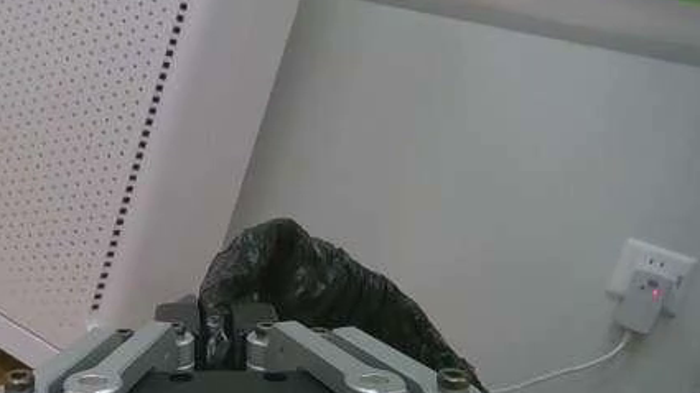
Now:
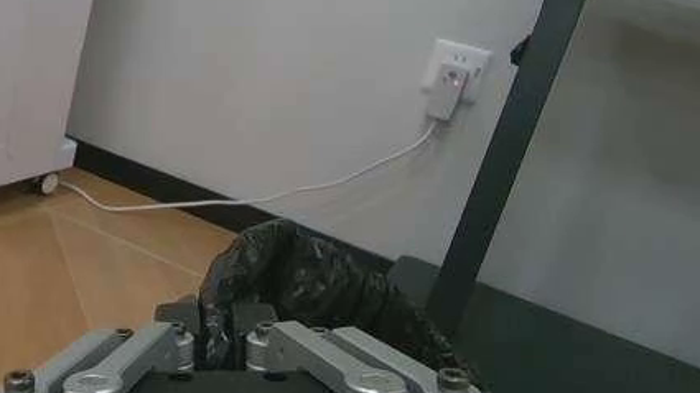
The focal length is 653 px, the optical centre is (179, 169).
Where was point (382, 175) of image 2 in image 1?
[559, 385]
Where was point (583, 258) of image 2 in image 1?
out of view
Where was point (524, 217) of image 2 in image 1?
out of view
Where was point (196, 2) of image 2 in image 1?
[342, 174]
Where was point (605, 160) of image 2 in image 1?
out of view
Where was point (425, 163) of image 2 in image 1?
[614, 378]
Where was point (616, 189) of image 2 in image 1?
out of view
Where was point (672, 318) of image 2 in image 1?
out of view
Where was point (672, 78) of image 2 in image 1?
out of view
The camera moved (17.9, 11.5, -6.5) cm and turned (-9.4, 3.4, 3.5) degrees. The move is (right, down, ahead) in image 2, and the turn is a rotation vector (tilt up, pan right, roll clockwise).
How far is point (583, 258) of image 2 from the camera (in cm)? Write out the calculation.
Same point in image 1: out of view, so can't triangulate
Depth: about 98.6 cm
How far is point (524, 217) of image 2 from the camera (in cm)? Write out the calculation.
Same point in image 1: out of view, so can't triangulate
Depth: about 101.3 cm
